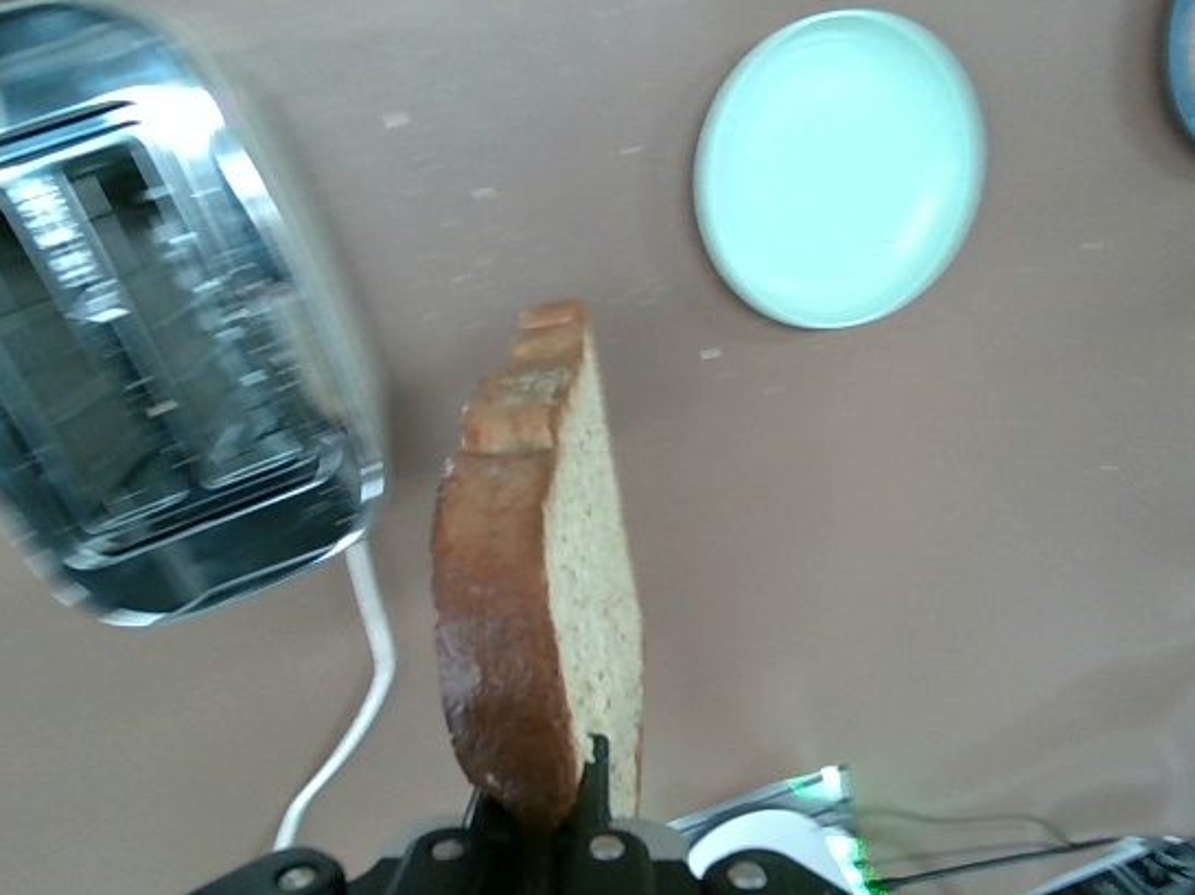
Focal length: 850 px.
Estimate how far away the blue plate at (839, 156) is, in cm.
53.7
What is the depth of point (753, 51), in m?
0.521
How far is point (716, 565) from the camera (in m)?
0.650
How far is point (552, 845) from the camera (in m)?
0.126
